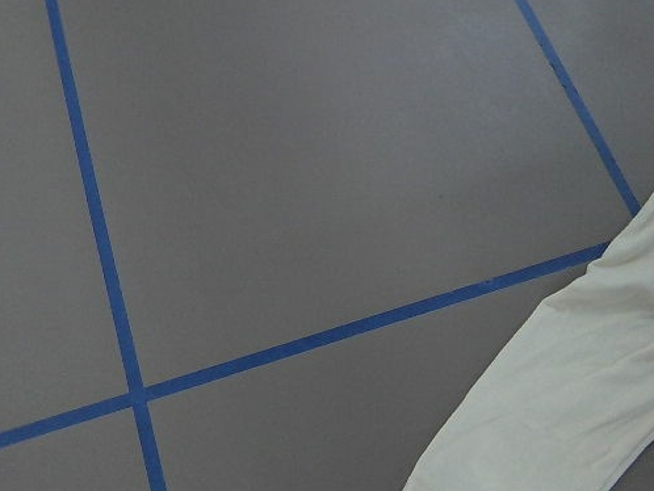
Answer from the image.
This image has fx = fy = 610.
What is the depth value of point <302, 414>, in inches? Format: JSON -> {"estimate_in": 16.5}
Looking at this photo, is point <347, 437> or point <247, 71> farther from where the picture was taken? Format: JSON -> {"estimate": "point <247, 71>"}
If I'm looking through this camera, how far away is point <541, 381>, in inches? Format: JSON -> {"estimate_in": 16.9}
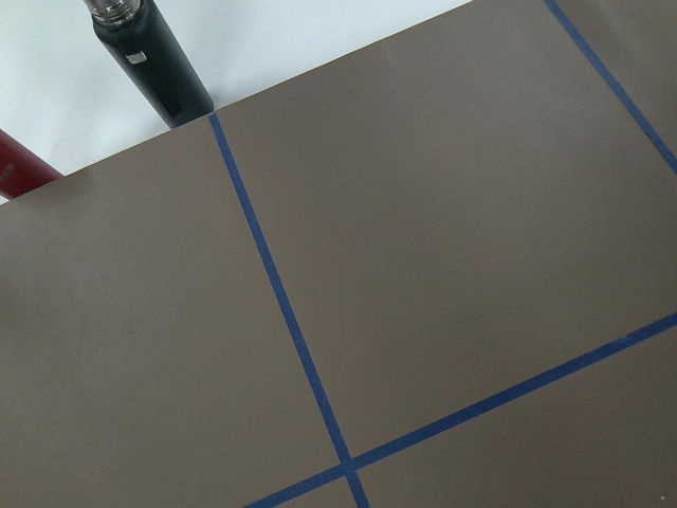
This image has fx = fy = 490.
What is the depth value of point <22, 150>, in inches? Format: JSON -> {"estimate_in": 22.4}
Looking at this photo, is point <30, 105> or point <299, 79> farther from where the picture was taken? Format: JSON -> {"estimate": "point <30, 105>"}
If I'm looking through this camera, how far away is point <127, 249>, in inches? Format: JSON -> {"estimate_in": 20.5}
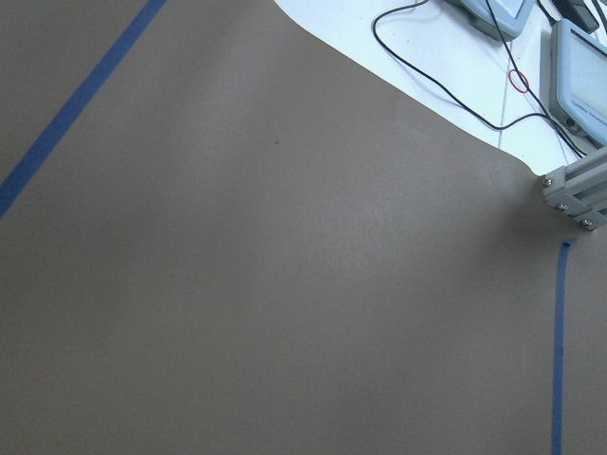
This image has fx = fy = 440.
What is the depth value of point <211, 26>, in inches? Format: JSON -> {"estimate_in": 13.0}
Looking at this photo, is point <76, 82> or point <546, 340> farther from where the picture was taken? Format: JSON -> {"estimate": "point <546, 340>"}
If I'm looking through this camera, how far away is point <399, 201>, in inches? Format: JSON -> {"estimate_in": 13.6}
